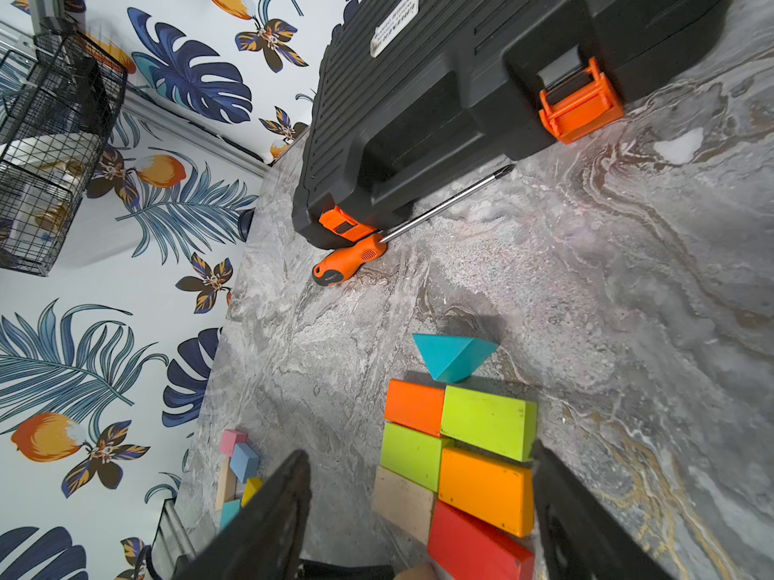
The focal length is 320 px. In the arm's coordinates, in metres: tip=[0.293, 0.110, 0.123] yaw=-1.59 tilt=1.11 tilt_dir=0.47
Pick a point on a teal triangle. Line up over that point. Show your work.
Teal triangle: at (454, 355)
Spot straight below the gripper: (574, 462)
Offset right in the picture: about -0.053 m
Offset up in the picture: about 0.057 m
Picture right, in the arm's axes = (cos(yaw), sin(yaw)) = (cos(-1.59), sin(-1.59)) = (-0.019, -1.000)
Picture up, in the arm's axes = (-sin(yaw), cos(yaw)) = (1.000, -0.019)
Move = offset right * picture right + offset up * picture up = -0.053 * (-0.019, -1.000) + 0.057 * (1.000, -0.019) = (0.058, 0.052) m
Target = tip + move = (0.293, 0.110) + (0.058, 0.052) = (0.351, 0.162) m
Length of the move = sqrt(0.058^2 + 0.052^2) = 0.078 m
Lined up already (within 0.02 m)? 0.078 >= 0.02, so no
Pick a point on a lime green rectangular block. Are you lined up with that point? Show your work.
Lime green rectangular block: at (493, 421)
Spot straight below the gripper: (574, 462)
Offset right in the picture: about -0.038 m
Offset up in the picture: about 0.019 m
Picture right, in the arm's axes = (cos(yaw), sin(yaw)) = (cos(-1.59), sin(-1.59)) = (-0.019, -1.000)
Picture up, in the arm's axes = (-sin(yaw), cos(yaw)) = (1.000, -0.019)
Move = offset right * picture right + offset up * picture up = -0.038 * (-0.019, -1.000) + 0.019 * (1.000, -0.019) = (0.020, 0.038) m
Target = tip + move = (0.293, 0.110) + (0.020, 0.038) = (0.313, 0.148) m
Length of the move = sqrt(0.020^2 + 0.038^2) = 0.043 m
Lined up (within 0.02 m)? 0.043 >= 0.02, so no
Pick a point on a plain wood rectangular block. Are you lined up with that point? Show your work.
Plain wood rectangular block: at (403, 502)
Spot straight below the gripper: (574, 462)
Offset right in the picture: about -0.118 m
Offset up in the picture: about -0.025 m
Picture right, in the arm's axes = (cos(yaw), sin(yaw)) = (cos(-1.59), sin(-1.59)) = (-0.019, -1.000)
Picture up, in the arm's axes = (-sin(yaw), cos(yaw)) = (1.000, -0.019)
Move = offset right * picture right + offset up * picture up = -0.118 * (-0.019, -1.000) + (-0.025) * (1.000, -0.019) = (-0.023, 0.118) m
Target = tip + move = (0.293, 0.110) + (-0.023, 0.118) = (0.270, 0.228) m
Length of the move = sqrt((-0.023)^2 + 0.118^2) = 0.120 m
Lined up (within 0.02 m)? 0.120 >= 0.02, so no
